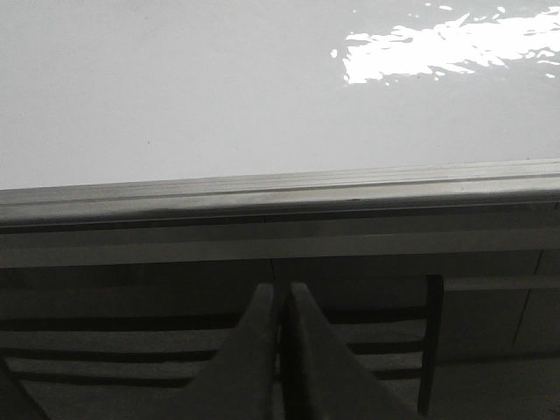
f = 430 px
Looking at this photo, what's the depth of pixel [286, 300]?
10.5cm
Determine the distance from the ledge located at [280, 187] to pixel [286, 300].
14.1cm
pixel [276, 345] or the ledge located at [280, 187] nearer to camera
pixel [276, 345]
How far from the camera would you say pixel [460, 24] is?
24.5cm
